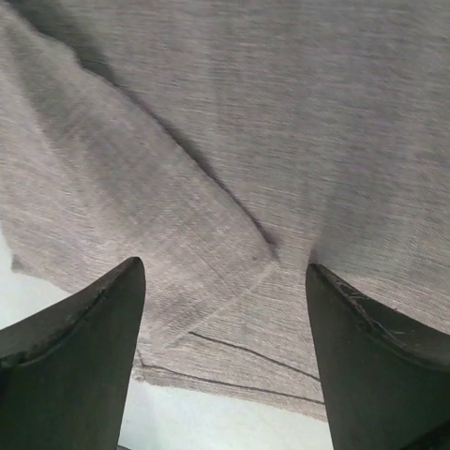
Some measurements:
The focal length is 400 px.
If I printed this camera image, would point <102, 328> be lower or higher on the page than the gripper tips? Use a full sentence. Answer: Point <102, 328> is lower in the camera image.
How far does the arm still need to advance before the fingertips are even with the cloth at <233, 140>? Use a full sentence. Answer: Along where the gripper points, the separation between its tips and the cloth at <233, 140> is 1.2in.
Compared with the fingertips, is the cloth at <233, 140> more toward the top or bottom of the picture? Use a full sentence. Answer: The cloth at <233, 140> is nearer the top of the picture than the fingertips.
